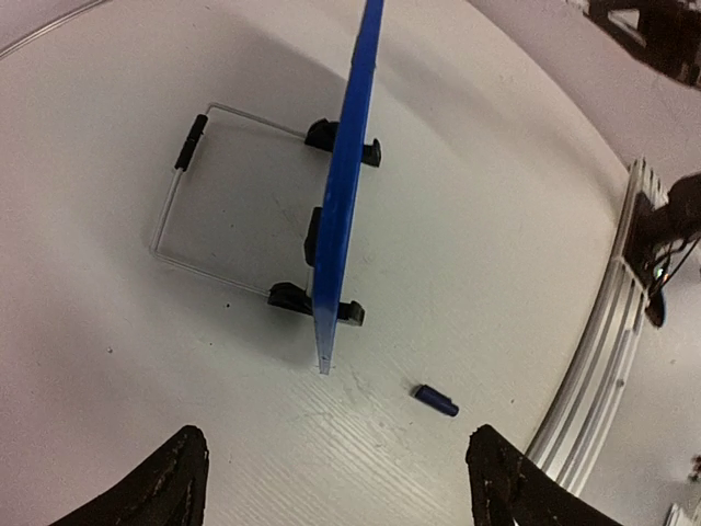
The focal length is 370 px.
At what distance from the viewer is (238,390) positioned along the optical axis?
0.831ft

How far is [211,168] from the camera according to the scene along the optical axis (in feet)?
1.00

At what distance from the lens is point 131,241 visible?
0.865ft

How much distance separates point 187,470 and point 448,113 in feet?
1.46

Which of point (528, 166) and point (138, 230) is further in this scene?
point (528, 166)

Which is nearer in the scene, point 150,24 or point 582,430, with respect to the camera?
point 582,430

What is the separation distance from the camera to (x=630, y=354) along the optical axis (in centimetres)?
37.4

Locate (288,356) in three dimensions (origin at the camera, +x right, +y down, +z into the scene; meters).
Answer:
(-0.040, 0.076, 0.272)

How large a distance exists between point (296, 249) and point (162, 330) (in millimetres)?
124

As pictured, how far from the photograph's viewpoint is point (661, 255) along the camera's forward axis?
45.3 cm

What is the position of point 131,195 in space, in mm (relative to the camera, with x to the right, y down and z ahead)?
(-174, -51, 275)

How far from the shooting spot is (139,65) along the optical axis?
12.50 inches

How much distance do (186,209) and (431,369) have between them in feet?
0.80

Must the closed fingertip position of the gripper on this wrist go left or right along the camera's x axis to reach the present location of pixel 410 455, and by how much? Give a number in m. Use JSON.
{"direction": "right", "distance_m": 0.056}

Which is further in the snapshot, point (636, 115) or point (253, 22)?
point (636, 115)

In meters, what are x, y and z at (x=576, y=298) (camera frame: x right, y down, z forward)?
(0.286, 0.051, 0.389)

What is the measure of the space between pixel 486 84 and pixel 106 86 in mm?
485

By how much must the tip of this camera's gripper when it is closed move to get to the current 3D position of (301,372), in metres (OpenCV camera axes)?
(-0.030, 0.036, 0.178)

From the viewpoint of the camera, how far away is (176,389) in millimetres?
239

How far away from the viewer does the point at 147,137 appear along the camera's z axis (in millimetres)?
295

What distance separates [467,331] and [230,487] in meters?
0.24

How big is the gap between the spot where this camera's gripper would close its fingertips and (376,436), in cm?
20.0

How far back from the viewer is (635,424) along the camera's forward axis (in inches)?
13.74

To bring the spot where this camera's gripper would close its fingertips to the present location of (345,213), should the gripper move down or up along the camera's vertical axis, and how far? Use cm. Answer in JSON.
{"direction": "up", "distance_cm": 6.4}

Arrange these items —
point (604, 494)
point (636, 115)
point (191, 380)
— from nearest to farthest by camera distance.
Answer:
point (191, 380), point (604, 494), point (636, 115)

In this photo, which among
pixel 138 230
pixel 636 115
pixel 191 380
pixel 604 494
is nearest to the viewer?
pixel 191 380

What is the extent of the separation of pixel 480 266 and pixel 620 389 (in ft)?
0.85
